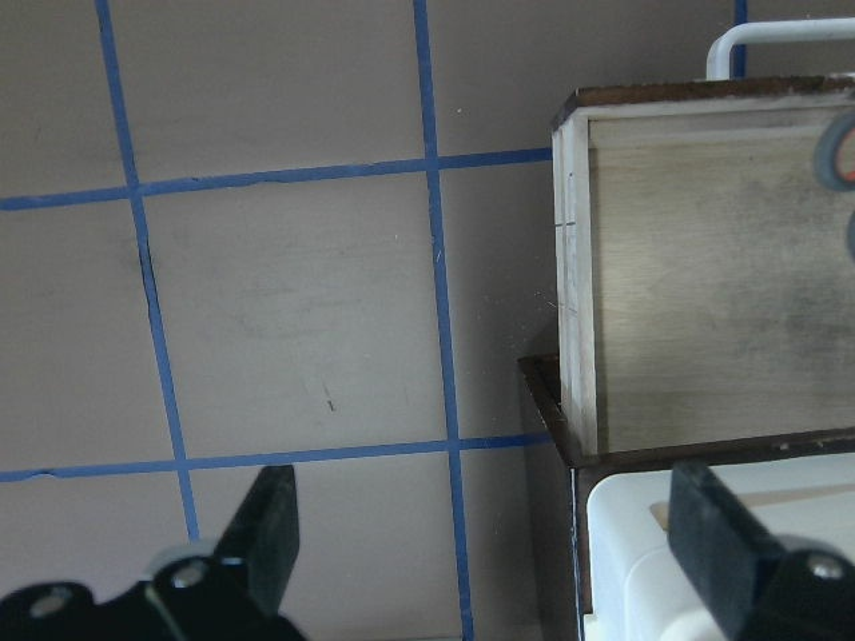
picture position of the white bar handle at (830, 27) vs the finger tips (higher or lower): Higher
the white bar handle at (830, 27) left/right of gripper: Right
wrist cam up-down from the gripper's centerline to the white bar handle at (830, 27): Up: 15.6cm
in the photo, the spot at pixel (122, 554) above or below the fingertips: Below
